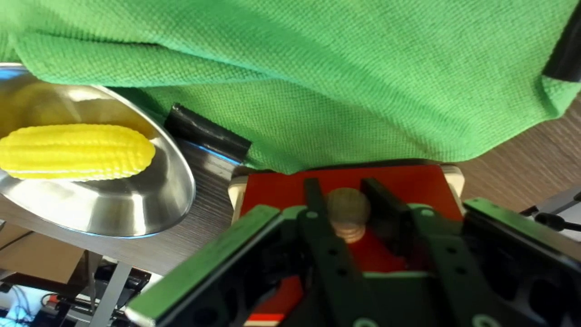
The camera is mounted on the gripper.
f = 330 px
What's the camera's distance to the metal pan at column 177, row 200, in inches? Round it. about 9 in
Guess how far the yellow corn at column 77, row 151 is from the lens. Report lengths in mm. about 181 mm
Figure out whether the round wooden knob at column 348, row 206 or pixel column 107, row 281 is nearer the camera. the round wooden knob at column 348, row 206
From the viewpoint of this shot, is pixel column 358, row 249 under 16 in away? yes
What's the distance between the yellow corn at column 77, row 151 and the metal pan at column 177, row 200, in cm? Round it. about 7 cm
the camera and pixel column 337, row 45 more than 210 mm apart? no
